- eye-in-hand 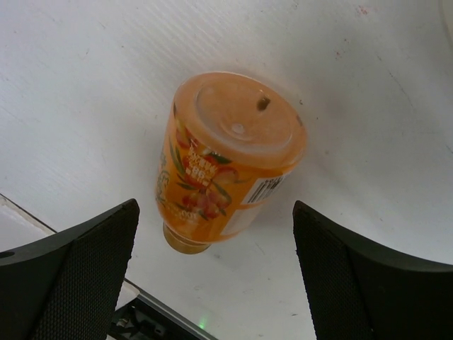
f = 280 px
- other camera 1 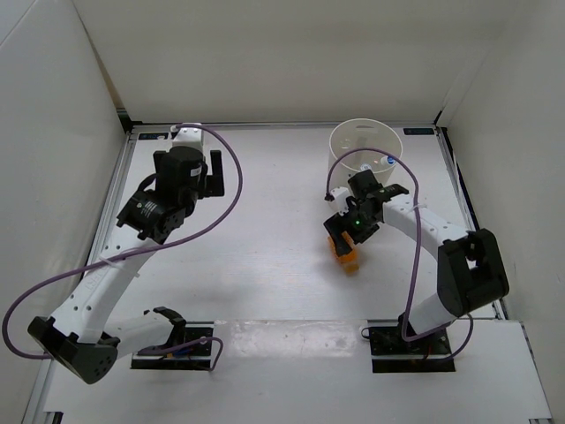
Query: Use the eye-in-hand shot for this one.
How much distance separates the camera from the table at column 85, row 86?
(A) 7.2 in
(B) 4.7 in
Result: (A)
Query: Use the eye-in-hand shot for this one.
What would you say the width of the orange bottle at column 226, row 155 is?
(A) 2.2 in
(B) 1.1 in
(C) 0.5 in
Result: (A)
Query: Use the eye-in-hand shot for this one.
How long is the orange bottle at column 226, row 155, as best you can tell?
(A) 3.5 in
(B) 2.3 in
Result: (A)
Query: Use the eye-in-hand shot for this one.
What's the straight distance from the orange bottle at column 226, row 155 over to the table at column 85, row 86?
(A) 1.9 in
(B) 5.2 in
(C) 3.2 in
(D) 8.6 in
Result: (B)
